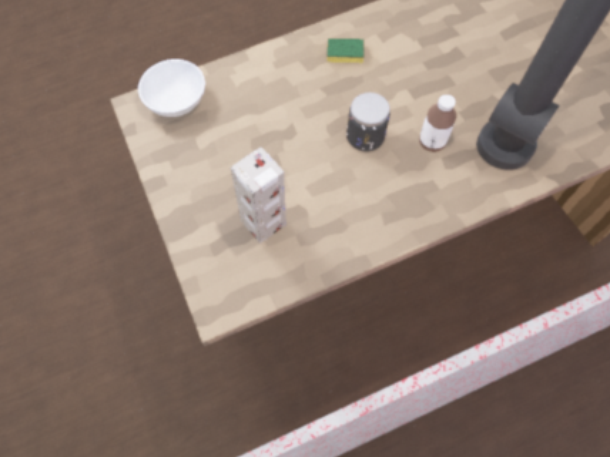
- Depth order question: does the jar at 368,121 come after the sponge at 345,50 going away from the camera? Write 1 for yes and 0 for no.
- 0
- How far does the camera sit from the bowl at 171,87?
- 1.34 metres, roughly.
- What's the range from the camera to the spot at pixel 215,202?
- I'd say 1.22 metres.
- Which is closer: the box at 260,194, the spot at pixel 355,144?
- The box at 260,194, it seems.
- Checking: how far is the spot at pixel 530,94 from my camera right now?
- 1.08 metres from the camera.
